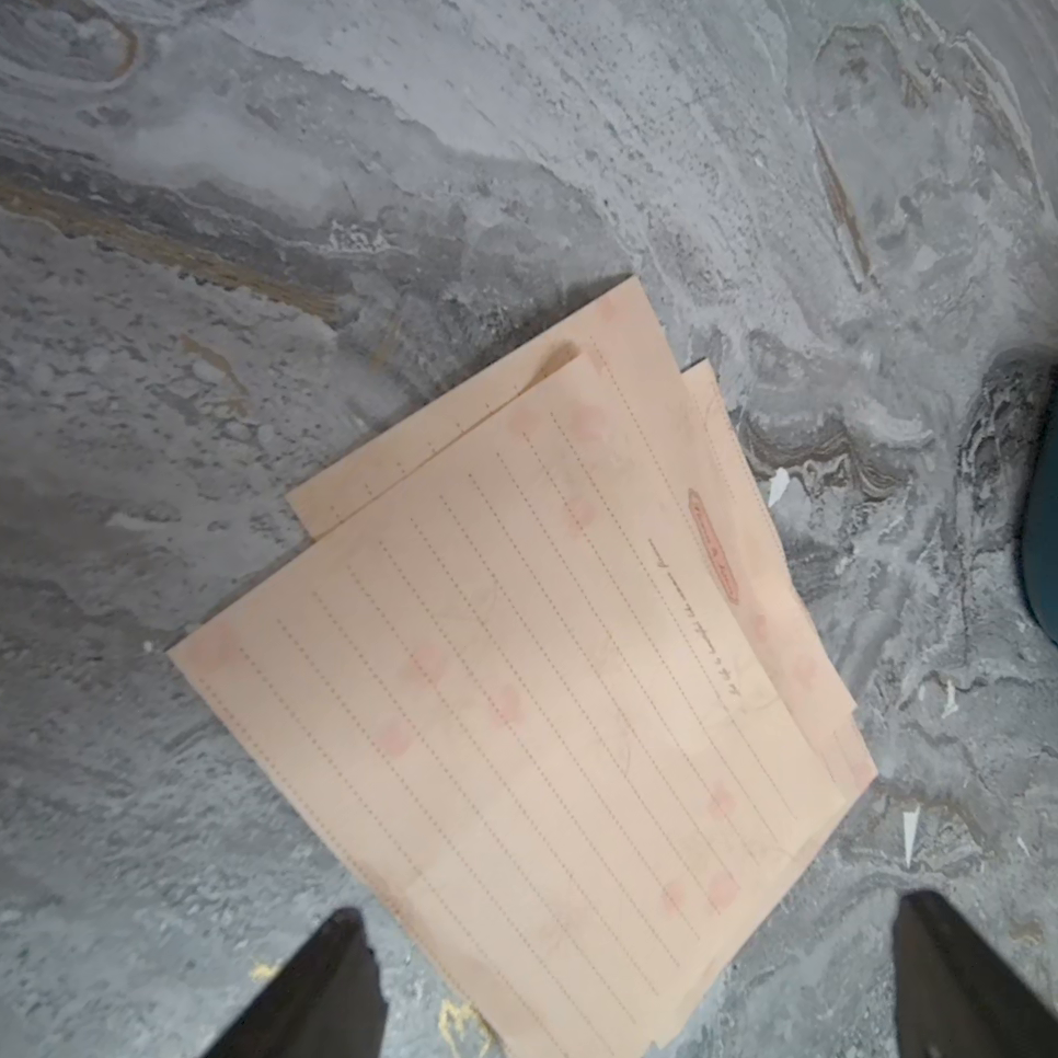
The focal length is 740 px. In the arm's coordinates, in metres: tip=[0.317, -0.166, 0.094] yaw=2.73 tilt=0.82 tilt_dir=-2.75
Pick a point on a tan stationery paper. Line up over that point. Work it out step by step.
Tan stationery paper: at (492, 682)
Going straight down, the gripper lands at: (421, 787)
Gap right in the picture ≈ 0.016 m
Gap up in the picture ≈ 0.019 m
Picture right, in the arm's axes = (cos(yaw), sin(yaw)) = (cos(2.73), sin(2.73)) = (-0.916, 0.400)
Picture up, in the arm's axes = (-sin(yaw), cos(yaw)) = (-0.400, -0.916)
Move = gap right · picture right + gap up · picture up = 0.016 · (-0.916, 0.400) + 0.019 · (-0.400, -0.916) = (-0.022, -0.011) m
Goal = tip + move = (0.317, -0.166) + (-0.022, -0.011) = (0.295, -0.177) m
Length of the move = √((-0.022)² + (-0.011)²) = 0.025 m
Lined up to begin with (within 0.02 m)? 0.025 ≥ 0.02, so no
